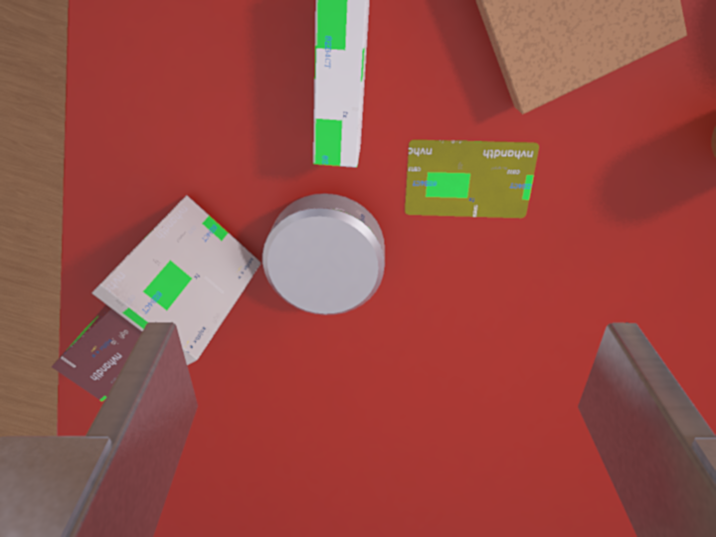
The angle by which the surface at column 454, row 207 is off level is 0 deg.
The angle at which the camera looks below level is 60 deg.
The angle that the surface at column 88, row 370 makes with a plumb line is 90 deg.
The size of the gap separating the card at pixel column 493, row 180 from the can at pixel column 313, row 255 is 21 mm.
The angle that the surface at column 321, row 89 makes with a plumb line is 89 deg.
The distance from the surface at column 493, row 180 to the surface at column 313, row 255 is 134 mm.
